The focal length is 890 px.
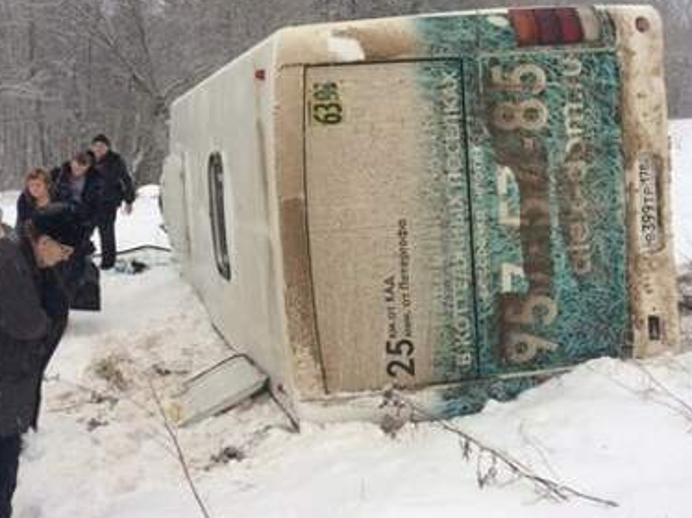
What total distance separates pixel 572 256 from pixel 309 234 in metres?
1.28

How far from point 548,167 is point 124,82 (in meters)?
33.8

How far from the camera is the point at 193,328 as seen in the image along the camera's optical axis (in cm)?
740

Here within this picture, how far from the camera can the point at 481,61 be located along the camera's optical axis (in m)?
4.15

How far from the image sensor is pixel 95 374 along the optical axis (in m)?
6.34

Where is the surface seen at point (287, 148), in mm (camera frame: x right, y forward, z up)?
(-268, 4079, 507)

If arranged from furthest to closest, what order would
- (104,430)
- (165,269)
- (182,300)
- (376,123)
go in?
1. (165,269)
2. (182,300)
3. (104,430)
4. (376,123)

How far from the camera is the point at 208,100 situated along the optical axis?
6.05 m

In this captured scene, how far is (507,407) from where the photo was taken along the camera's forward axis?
13.7 feet

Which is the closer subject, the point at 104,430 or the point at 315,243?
the point at 315,243

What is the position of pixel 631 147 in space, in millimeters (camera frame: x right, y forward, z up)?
(1398, 4321, 548)

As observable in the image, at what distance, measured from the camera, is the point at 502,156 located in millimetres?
4204

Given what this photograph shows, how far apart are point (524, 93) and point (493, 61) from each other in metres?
0.21

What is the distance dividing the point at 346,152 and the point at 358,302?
704mm

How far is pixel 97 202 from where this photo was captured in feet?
29.9

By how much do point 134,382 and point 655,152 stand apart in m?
3.74

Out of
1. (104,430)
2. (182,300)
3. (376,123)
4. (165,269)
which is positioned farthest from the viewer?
(165,269)

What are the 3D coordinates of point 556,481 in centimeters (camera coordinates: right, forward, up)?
(77, 331, -82)

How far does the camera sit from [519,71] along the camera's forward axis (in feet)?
13.7

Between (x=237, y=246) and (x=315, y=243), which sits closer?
(x=315, y=243)

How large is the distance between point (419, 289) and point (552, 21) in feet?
4.74

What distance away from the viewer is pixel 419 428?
4.15 metres

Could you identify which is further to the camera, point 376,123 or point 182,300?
point 182,300
